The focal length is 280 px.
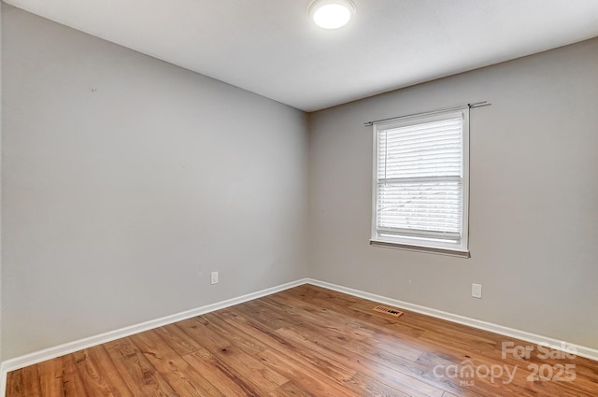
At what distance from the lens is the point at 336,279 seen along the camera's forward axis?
151 inches

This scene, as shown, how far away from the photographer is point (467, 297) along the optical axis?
9.12ft

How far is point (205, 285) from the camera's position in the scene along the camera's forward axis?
302 centimetres

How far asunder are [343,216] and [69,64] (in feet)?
10.3

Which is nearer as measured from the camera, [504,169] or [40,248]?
[40,248]

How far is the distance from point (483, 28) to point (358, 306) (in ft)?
9.24

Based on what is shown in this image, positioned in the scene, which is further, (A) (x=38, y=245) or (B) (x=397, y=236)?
(B) (x=397, y=236)

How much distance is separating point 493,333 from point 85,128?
3.93 metres

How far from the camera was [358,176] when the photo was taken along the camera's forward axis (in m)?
3.64

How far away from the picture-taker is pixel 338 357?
7.14 ft

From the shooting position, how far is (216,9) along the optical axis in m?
1.95

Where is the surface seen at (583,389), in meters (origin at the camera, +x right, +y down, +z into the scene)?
(1.83, 1.22, 1.82)

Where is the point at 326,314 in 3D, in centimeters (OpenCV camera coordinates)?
(29, 123, 301)

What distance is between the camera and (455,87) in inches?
113

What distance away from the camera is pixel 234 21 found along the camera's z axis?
207cm

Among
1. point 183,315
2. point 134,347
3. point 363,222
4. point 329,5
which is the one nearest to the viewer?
point 329,5

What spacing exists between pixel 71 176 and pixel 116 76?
36.2 inches

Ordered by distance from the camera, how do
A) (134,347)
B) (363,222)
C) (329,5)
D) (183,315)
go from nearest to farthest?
(329,5)
(134,347)
(183,315)
(363,222)

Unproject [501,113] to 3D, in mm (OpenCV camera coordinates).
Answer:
(1860, -782, 2609)

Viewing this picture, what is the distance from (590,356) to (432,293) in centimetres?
119

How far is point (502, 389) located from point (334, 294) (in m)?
2.04

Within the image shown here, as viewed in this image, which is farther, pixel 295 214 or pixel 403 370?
pixel 295 214

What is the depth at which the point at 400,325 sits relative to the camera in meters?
2.75
